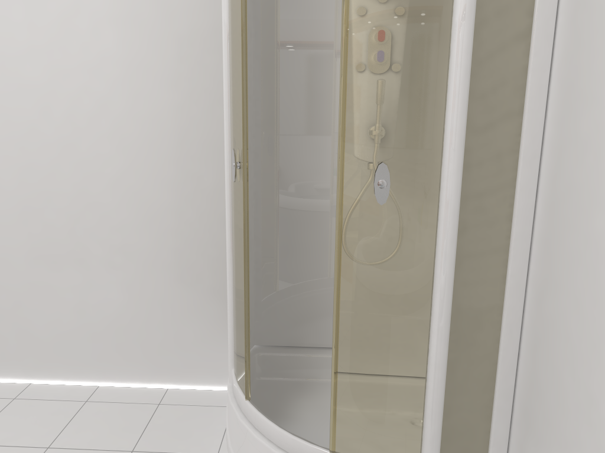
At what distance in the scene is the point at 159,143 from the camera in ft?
7.36

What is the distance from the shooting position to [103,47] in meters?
2.17

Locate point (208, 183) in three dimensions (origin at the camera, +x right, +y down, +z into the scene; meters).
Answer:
(-0.41, -0.19, 2.27)

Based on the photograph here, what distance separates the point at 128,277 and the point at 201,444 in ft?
2.64

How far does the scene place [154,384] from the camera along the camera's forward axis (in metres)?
2.50

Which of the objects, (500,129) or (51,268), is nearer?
(500,129)

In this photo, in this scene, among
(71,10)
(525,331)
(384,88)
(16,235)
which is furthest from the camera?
(16,235)

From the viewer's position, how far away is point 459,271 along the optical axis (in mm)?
1378

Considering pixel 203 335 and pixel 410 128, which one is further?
pixel 203 335

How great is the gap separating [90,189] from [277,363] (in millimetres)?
1128

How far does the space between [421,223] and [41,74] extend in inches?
69.2

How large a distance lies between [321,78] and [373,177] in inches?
36.6

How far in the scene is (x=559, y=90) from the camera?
124 cm

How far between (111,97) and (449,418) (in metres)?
1.79

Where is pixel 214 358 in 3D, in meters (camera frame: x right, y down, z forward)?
(-0.41, 0.62, 2.45)

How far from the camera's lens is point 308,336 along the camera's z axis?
2.38m

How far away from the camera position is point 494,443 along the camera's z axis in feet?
4.92

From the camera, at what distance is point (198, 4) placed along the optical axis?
2.12m

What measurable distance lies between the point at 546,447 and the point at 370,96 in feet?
3.14

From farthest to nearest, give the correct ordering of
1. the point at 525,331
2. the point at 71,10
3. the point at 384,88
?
the point at 71,10
the point at 525,331
the point at 384,88

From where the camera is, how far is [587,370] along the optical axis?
3.55 ft

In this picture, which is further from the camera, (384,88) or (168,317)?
(168,317)

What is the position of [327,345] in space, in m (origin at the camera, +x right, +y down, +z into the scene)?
(0.11, 0.54, 2.39)
